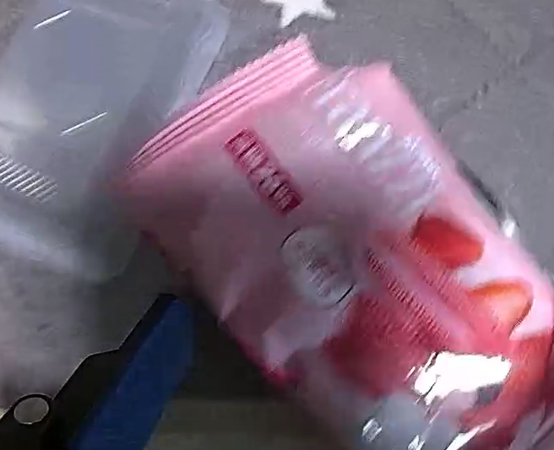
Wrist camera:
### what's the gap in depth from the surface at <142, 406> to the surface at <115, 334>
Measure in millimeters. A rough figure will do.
26

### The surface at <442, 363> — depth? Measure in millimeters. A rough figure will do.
94

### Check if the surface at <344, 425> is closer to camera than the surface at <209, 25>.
yep

